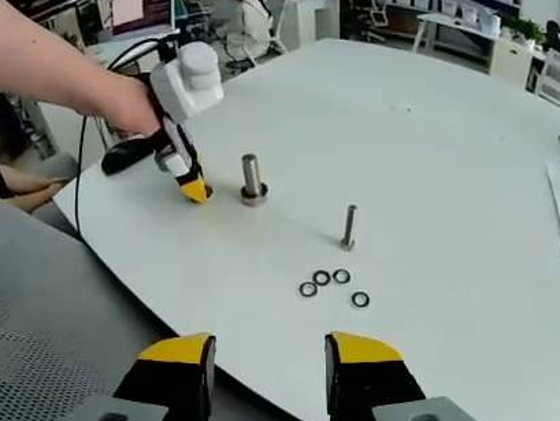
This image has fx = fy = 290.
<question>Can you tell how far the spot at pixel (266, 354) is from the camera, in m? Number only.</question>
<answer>0.24</answer>
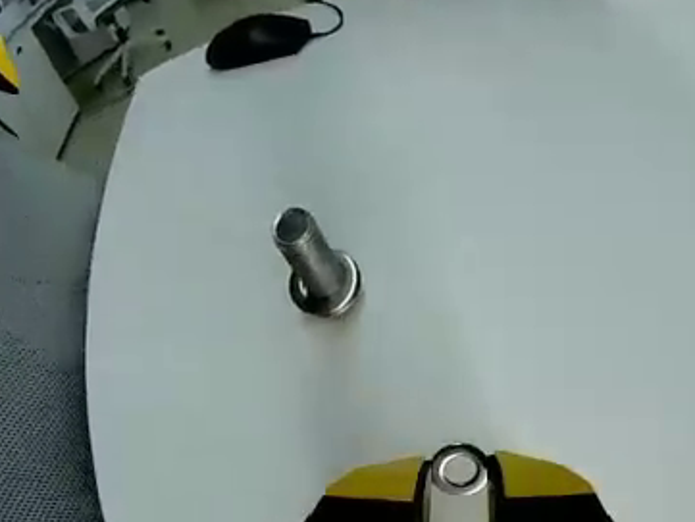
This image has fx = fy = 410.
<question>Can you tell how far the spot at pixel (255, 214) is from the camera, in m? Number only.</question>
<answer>0.27</answer>
